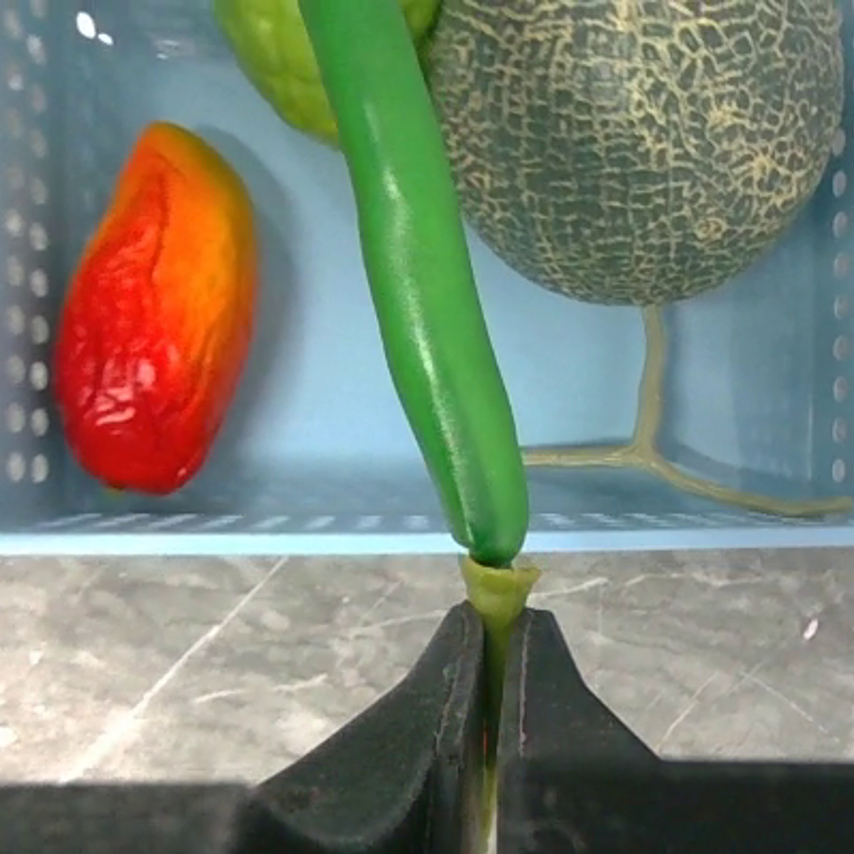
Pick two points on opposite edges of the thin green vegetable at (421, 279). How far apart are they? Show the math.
Real size ~ 1.5 cm
Edge pixels: (372, 292), (469, 267)
Size in the image = sqrt((469 - 372)**2 + (292 - 267)**2) = 100 px
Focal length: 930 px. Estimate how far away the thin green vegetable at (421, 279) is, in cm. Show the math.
Depth = focal length * real size / size in the image = 930 * 1.5 / 100 = 13.9 cm
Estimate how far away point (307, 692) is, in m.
0.33
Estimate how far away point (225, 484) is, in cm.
32.1
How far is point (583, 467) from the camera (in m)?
0.33
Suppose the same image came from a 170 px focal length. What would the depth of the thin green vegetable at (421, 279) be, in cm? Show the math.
Depth = focal length * real size / size in the image = 170 * 1.5 / 100 = 2.5 cm
